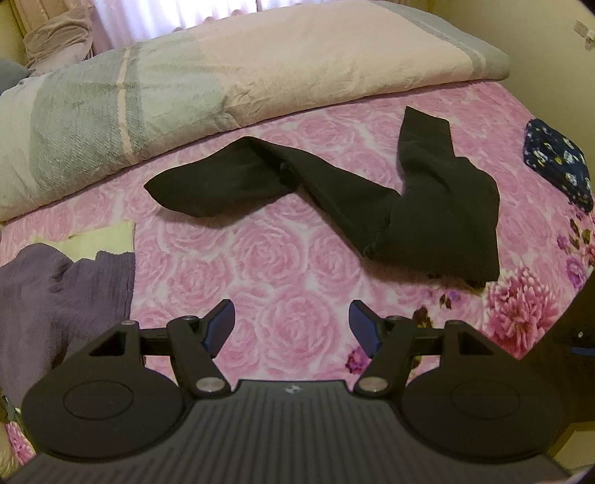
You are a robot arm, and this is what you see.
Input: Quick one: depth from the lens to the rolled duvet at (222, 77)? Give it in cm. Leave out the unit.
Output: 62.6
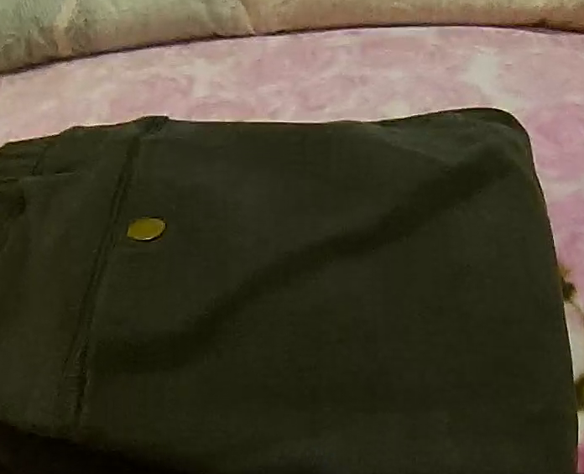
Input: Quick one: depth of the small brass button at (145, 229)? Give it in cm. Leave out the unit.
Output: 24.4
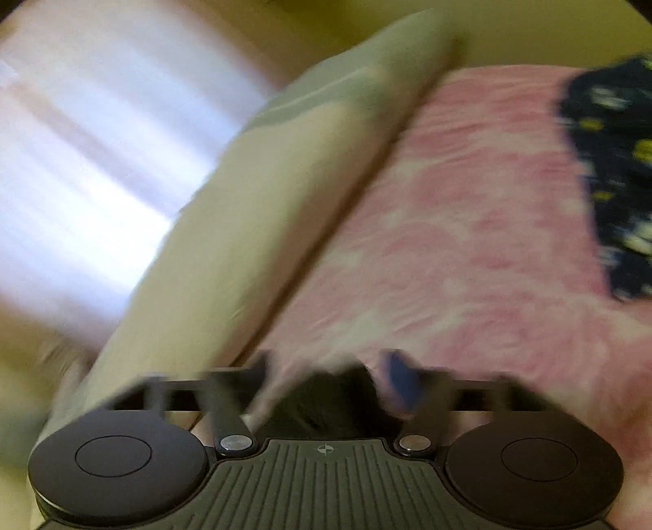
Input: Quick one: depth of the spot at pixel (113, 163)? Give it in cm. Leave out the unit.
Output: 117.9
